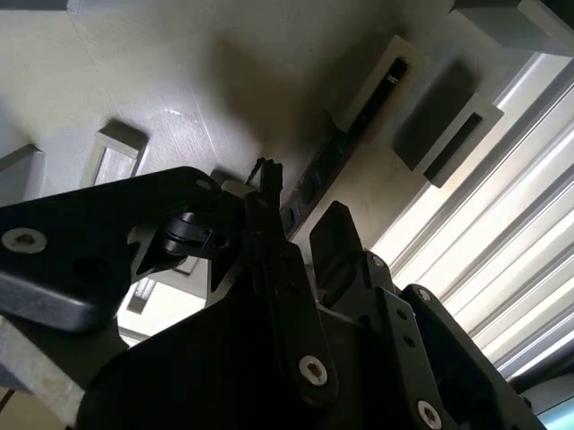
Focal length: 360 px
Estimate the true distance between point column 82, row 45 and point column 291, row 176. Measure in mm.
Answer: 96 mm
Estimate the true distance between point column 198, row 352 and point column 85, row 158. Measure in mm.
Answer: 124 mm
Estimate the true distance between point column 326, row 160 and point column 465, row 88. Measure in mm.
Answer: 65 mm
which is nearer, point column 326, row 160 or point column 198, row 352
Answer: point column 198, row 352
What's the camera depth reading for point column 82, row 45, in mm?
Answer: 131 mm
